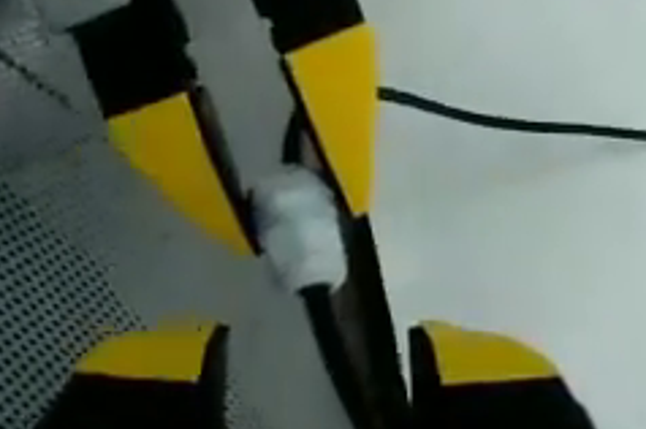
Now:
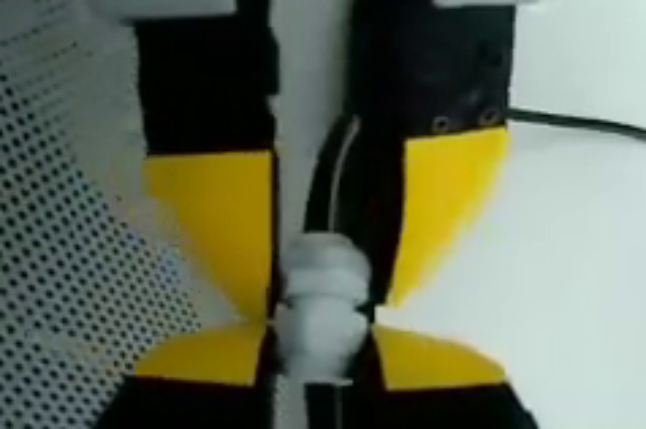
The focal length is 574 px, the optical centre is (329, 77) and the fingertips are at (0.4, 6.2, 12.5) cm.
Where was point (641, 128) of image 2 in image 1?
[612, 131]
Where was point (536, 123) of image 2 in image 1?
[503, 129]
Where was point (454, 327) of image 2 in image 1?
[502, 325]
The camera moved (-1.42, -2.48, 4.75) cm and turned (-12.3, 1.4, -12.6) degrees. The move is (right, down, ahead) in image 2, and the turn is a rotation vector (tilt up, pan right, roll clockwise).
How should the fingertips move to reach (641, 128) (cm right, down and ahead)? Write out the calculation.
Match in image 1: (612, 131)
Lens distortion: too large to triangulate
Depth by eye ≈ 29.1 cm
Right of the camera ≈ 17.8 cm
Down from the camera ≈ 2.9 cm
From the fingertips = (right, down, depth) − fingertips = (17.8, 2.9, 29.1) − (0.4, 6.2, 12.5) = (17.4, -3.3, 16.6) cm
Between the fingers? no
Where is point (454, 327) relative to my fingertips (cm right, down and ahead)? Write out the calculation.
Match in image 1: (502, 325)
Lens distortion: too large to triangulate
Depth by eye ≈ 23.9 cm
Right of the camera ≈ 5.7 cm
Down from the camera ≈ 11.3 cm
From the fingertips = (right, down, depth) − fingertips = (5.7, 11.3, 23.9) − (0.4, 6.2, 12.5) = (5.3, 5.1, 11.4) cm
Between the fingers? no
